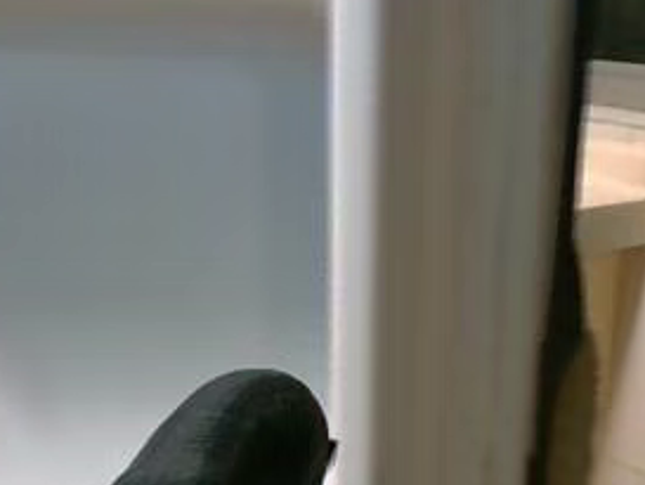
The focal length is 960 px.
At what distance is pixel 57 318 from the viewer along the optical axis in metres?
0.290

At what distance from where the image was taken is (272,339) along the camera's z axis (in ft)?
0.899

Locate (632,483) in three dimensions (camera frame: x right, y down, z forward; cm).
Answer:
(25.4, 19.7, 74.5)

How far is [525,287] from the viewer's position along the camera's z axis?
25.7 cm

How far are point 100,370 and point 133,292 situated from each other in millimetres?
27

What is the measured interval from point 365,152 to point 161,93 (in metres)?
0.075

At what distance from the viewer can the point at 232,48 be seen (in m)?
0.259

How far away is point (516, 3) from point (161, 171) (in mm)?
105

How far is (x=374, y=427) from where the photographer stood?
23.0cm

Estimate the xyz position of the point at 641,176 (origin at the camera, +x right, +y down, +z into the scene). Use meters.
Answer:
(0.242, -0.051, 0.711)

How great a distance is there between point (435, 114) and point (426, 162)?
11 millimetres

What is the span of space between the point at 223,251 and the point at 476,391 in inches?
3.14

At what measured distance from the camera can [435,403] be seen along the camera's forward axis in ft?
0.791

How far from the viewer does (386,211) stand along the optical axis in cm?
22.0

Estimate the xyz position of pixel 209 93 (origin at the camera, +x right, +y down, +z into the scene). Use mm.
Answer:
(-29, -38, 264)

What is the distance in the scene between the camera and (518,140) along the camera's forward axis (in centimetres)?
24.2

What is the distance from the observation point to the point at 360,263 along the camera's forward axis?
0.722ft

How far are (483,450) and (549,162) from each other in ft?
0.266
